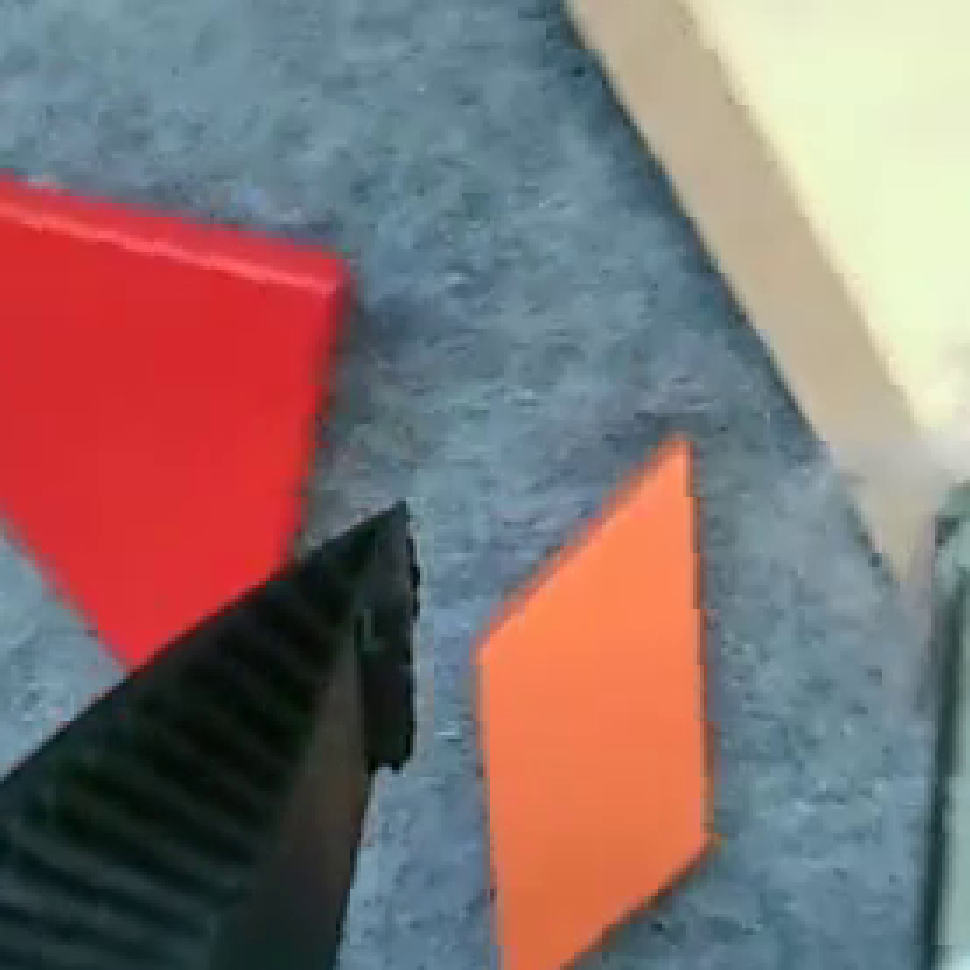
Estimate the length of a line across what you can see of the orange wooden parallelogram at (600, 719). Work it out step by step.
True size ≈ 2.6 cm
Endpoints: (477, 726), (708, 713)
Apparent size = √((708 - 477)² + (726 - 713)²) = 231 px
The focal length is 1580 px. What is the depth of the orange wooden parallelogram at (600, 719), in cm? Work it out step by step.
Depth = focal length · true size / apparent size = 1580 · 2.6 / 231 = 17.8 cm
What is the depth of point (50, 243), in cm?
16.3
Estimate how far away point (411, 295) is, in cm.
17.2
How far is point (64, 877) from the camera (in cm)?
8.9
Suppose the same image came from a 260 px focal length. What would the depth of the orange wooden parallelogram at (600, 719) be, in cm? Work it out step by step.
Depth = focal length · true size / apparent size = 260 · 2.6 / 231 = 2.9 cm
